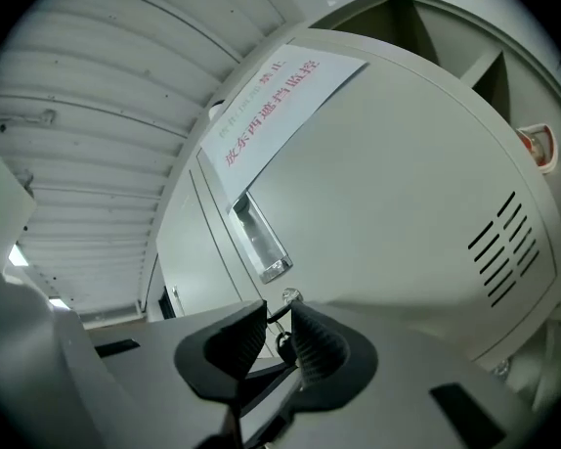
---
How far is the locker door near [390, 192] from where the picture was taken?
9.2 cm
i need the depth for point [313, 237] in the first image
12.1 cm
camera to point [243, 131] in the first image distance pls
17.2 cm
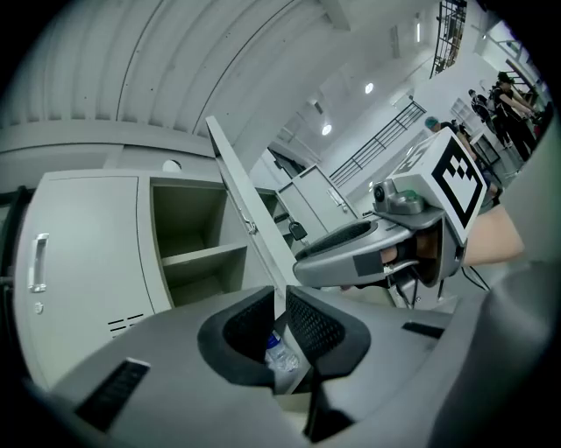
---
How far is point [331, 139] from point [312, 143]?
125.7 cm
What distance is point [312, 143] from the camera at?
547.1 cm
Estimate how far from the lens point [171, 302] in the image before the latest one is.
29.8 cm
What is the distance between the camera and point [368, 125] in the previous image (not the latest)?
9.9 cm
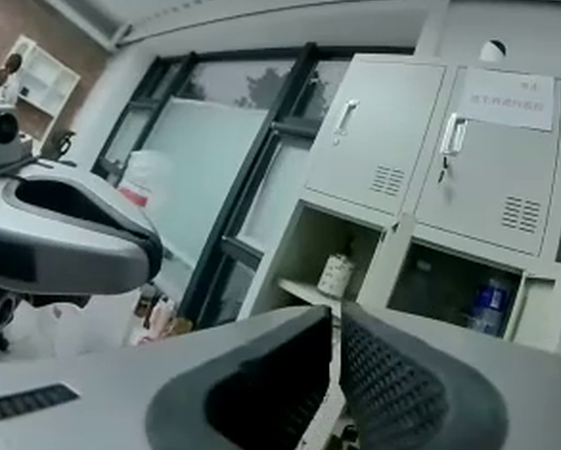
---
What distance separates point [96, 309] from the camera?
155.5 cm
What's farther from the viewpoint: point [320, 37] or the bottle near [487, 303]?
point [320, 37]
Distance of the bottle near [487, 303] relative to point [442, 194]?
25.3 cm
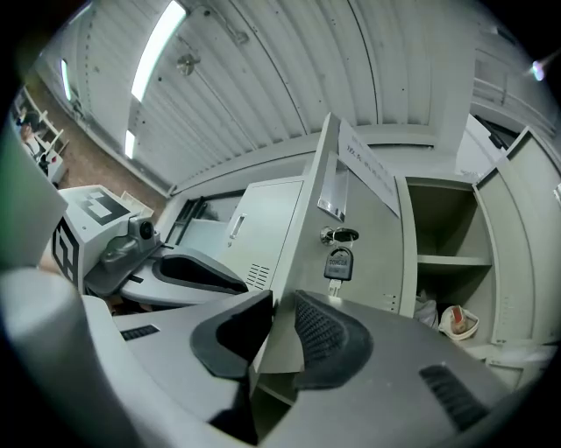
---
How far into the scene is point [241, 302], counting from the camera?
8.0 cm
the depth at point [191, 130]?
152.4 cm
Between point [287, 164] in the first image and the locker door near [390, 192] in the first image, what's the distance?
9.0 cm
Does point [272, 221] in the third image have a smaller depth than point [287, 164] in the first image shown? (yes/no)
no
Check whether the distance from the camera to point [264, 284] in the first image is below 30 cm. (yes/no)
yes
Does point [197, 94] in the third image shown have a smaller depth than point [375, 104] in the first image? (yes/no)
no
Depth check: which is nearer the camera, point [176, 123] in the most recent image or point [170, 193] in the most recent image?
point [176, 123] in the most recent image
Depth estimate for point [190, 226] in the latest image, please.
251.4 cm
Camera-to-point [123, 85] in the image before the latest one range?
342.0 cm
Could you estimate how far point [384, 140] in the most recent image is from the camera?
88.6 cm
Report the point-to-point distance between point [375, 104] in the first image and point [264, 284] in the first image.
19.8 cm
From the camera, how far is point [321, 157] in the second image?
634.9 cm
